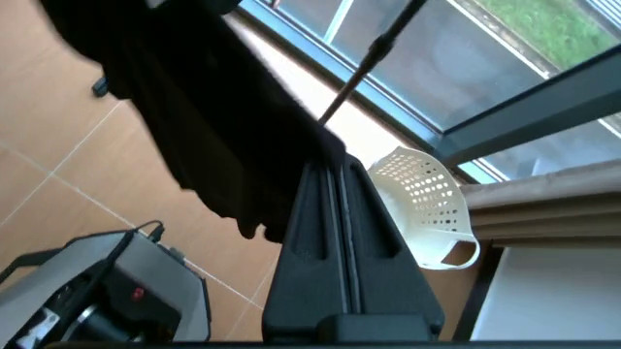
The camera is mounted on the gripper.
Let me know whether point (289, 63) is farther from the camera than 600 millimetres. yep
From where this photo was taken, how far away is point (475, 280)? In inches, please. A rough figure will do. ~55 inches
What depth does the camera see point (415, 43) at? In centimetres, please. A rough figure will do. ~115 centimetres
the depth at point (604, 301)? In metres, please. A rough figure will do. ~0.92 metres
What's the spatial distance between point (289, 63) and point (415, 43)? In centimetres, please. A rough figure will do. ~54 centimetres
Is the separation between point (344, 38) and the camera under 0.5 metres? nope
